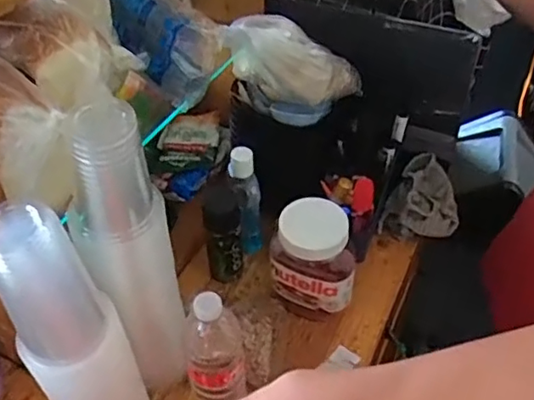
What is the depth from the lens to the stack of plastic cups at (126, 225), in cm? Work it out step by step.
Edge pixels: (95, 100), (152, 390)
Real span parallel to the image plane ≈ 30.2 cm
Span in the image = √((152 - 95)² + (390 - 100)²) = 296 px
Focal length ≈ 580 px
Depth = focal length · real span / span in the image = 580 · 30.2 / 296 = 59.2 cm
